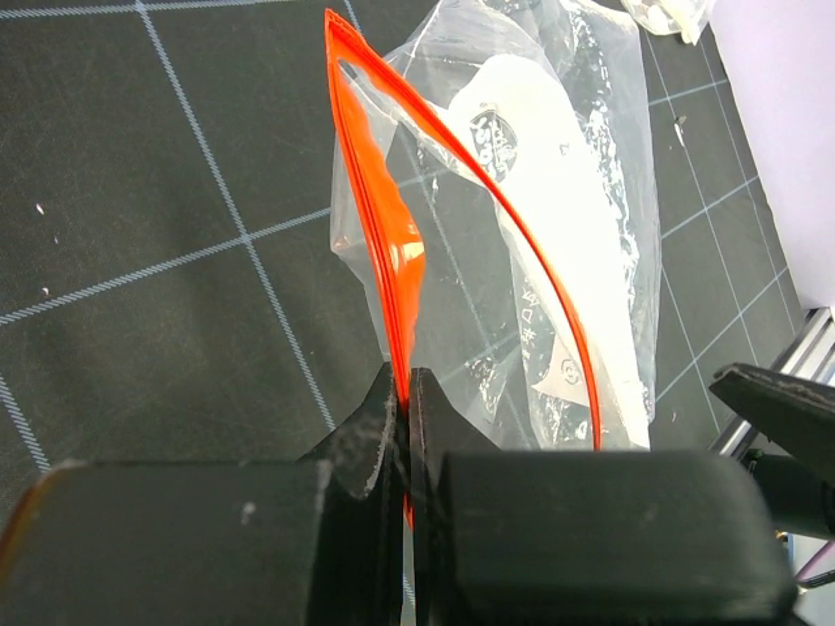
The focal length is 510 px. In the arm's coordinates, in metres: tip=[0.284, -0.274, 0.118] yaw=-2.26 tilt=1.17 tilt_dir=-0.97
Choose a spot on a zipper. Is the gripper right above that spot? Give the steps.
Zipper: at (392, 261)
Going straight down, the gripper lands at: (285, 395)
Gap right in the image ≈ -0.028 m (as if seen from straight overhead; perspective puts the point's pixel right of the landing spot)
Gap up in the image ≈ 0.021 m
Image right, in the arm's axes = (cos(yaw), sin(yaw)) = (cos(-2.26), sin(-2.26)) = (-0.636, -0.772)
Image up, in the arm's axes = (-sin(yaw), cos(yaw)) = (0.772, -0.636)
Move = gap right × image right + gap up × image up = -0.028 × (-0.636, -0.772) + 0.021 × (0.772, -0.636) = (0.034, 0.008) m
Target = tip + move = (0.284, -0.274) + (0.034, 0.008) = (0.318, -0.266) m
Distance to move = √(0.034² + 0.008²) = 0.035 m
Lined up (within 0.02 m)? 0.035 ≥ 0.02, so no
